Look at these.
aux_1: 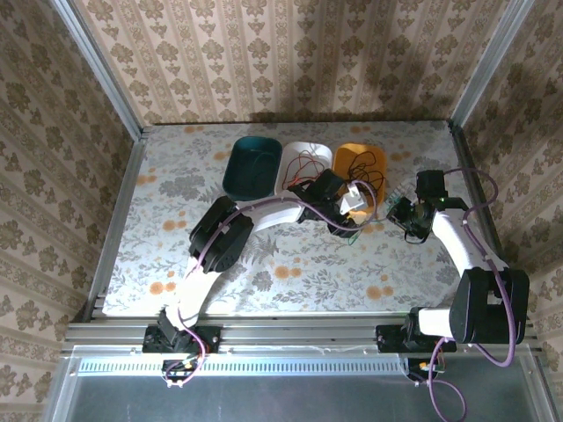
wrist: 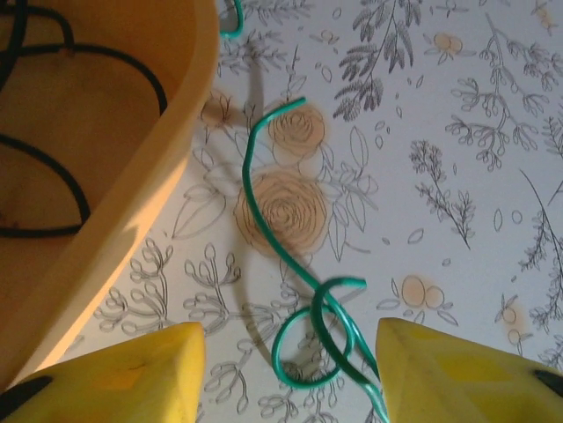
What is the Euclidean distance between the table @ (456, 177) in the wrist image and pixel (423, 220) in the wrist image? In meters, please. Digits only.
0.031
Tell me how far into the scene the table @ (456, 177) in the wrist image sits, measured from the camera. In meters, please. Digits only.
0.165
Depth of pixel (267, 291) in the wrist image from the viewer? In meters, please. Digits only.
0.134
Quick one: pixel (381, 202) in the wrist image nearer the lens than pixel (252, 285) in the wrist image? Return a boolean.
False
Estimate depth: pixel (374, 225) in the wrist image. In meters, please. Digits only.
0.150
